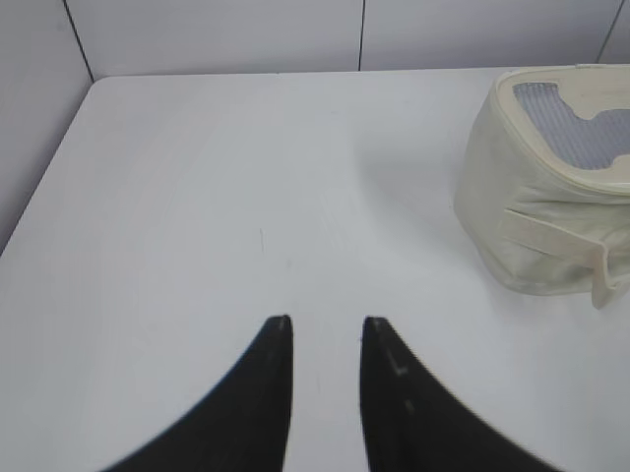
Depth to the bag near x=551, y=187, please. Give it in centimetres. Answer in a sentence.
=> In camera coordinates, the bag near x=551, y=187 has a depth of 35.9 centimetres.
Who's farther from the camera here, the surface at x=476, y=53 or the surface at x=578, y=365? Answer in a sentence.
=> Of the surface at x=476, y=53 and the surface at x=578, y=365, the camera is farther from the surface at x=476, y=53.
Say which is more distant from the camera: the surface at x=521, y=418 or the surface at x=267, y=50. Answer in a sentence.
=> In terms of distance to the camera, between the surface at x=521, y=418 and the surface at x=267, y=50 the larger belongs to the surface at x=267, y=50.
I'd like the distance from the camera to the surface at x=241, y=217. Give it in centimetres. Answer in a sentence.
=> The distance from the camera to the surface at x=241, y=217 is 50.7 centimetres.
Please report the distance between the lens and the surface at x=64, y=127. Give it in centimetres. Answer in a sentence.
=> The surface at x=64, y=127 appears at a camera distance of 63.7 centimetres.
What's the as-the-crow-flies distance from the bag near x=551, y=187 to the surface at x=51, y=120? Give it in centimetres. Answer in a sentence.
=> The actual distance between the bag near x=551, y=187 and the surface at x=51, y=120 is close to 56.8 centimetres.
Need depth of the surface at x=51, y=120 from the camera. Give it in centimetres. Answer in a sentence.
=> From where the picture was taken, the surface at x=51, y=120 is about 60.7 centimetres away.
